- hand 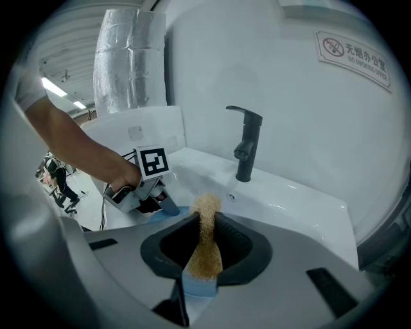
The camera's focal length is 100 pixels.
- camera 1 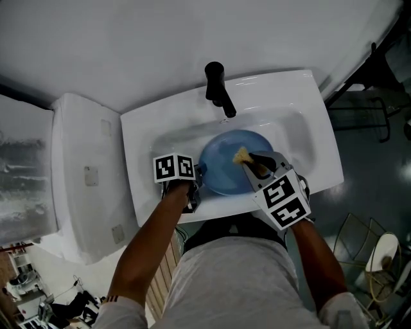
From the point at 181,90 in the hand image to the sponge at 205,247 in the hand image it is 60.2 cm.
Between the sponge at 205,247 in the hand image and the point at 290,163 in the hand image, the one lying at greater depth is the point at 290,163 in the hand image.
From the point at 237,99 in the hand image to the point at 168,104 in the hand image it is 43.6 cm.
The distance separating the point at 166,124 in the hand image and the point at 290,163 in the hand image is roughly 54.0 cm.
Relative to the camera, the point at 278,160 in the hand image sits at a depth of 27.5 cm.
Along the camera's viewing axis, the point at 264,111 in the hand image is 25.3 cm out.
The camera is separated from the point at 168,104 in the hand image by 51.9 cm.
